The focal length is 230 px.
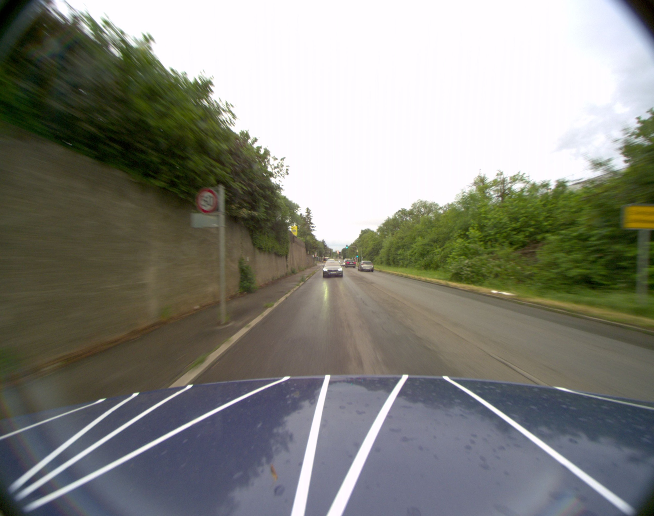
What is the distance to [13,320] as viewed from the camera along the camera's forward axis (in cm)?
295

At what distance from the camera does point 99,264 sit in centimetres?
410

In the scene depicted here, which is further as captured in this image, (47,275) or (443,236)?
(443,236)

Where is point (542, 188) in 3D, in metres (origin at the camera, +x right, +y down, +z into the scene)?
(17.64, -5.93, 18.95)

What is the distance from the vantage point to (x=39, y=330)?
3.18m

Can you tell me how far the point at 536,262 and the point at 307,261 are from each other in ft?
102

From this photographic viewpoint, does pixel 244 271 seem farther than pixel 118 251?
Yes

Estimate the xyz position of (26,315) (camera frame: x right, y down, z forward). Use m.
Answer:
(-4.05, 0.74, 3.08)

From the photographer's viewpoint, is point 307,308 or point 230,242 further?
point 230,242

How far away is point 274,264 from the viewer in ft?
54.9

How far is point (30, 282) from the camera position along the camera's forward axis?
3149 millimetres

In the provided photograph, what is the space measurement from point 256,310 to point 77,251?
443 centimetres

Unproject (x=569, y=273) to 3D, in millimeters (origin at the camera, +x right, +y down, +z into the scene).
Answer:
(9544, 523, 9086)

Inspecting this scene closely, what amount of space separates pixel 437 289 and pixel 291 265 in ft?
50.0

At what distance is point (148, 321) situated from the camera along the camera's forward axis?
16.6 feet

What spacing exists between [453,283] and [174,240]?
14.3 m

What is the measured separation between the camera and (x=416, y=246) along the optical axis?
27.9 meters

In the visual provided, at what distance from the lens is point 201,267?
7.32 metres

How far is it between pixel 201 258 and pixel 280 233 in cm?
946

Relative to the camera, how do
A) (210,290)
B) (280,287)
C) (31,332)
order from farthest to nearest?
(280,287) > (210,290) > (31,332)

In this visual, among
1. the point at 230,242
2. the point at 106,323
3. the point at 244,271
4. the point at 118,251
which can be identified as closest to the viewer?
the point at 106,323

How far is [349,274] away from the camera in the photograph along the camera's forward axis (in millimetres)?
22959

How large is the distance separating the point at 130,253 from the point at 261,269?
891cm
